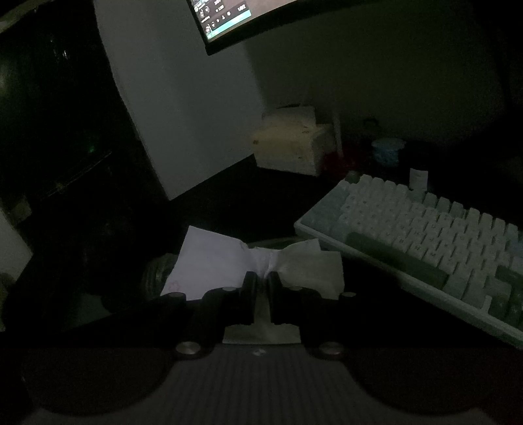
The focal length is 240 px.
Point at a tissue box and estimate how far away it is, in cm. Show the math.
Location: (286, 148)
Edges: (293, 124), (294, 172)
Apparent size = sqrt((294 - 293)^2 + (172 - 124)^2) = 48 px
Real size ≈ 9.0 cm
Depth = focal length * real size / apparent size = 240 * 9.0 / 48 = 45.0 cm
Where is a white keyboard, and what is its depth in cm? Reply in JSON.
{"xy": [458, 259], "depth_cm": 17.4}
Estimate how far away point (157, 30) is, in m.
0.735
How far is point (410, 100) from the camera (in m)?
0.342
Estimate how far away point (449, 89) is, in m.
0.269
